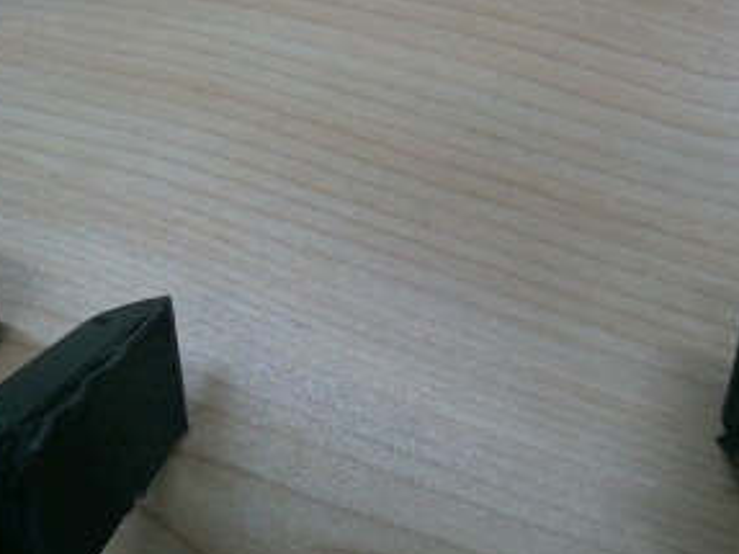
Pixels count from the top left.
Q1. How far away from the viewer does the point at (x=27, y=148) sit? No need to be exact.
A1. 13cm

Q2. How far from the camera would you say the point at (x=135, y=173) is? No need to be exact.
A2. 12cm

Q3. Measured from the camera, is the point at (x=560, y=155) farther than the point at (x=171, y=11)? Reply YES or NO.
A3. NO

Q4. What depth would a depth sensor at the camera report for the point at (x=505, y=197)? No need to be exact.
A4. 11cm

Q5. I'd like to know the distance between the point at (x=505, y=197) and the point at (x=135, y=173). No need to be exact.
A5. 8cm

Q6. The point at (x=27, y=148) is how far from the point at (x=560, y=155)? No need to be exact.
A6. 12cm

